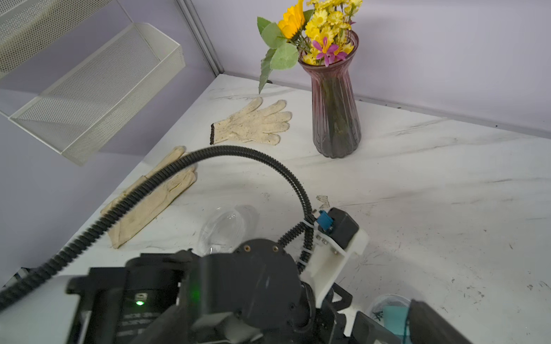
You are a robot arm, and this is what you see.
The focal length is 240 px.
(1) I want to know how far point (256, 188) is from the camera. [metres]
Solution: 0.530 m.
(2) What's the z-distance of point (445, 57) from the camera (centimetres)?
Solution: Point (445, 57) sits about 43.7 cm away.
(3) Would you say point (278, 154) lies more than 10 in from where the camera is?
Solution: yes
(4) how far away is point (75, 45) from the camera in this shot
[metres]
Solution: Close to 0.556 m.
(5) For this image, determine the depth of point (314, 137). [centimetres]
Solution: Point (314, 137) sits about 50.4 cm away.
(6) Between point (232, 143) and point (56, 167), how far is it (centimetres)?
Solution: They're about 40.6 cm apart.
